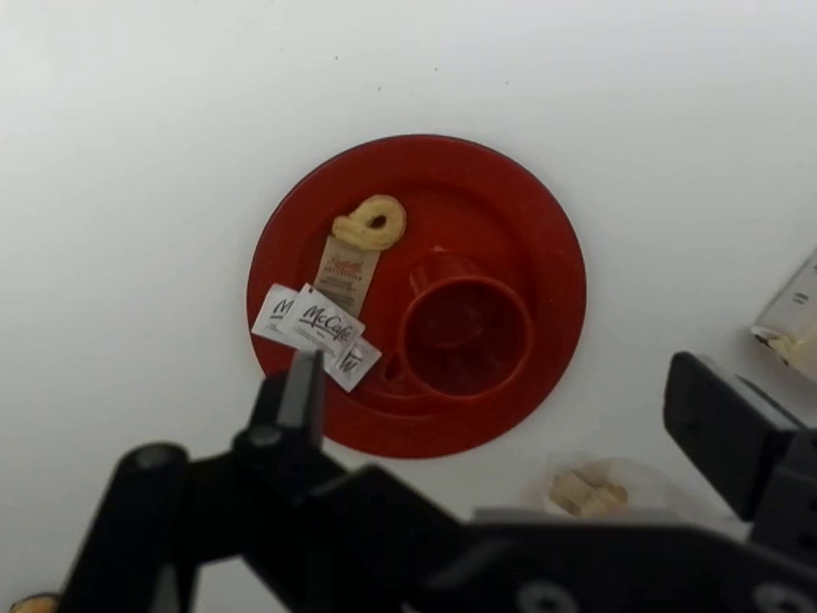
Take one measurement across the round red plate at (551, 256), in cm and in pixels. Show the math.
Actual size ≈ 26.1 cm
Opposite edges: (302, 178), (535, 410)
Size in the image = sqrt((535 - 302)^2 + (410 - 178)^2) = 329 px
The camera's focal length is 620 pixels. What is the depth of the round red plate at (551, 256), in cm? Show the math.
Depth = focal length * actual size / size in the image = 620 * 26.1 / 329 = 49.2 cm
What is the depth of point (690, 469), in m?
0.547
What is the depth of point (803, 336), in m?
0.452
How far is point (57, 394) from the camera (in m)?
0.518
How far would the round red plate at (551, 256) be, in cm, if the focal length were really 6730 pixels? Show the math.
Depth = focal length * actual size / size in the image = 6730 * 26.1 / 329 = 533.9 cm
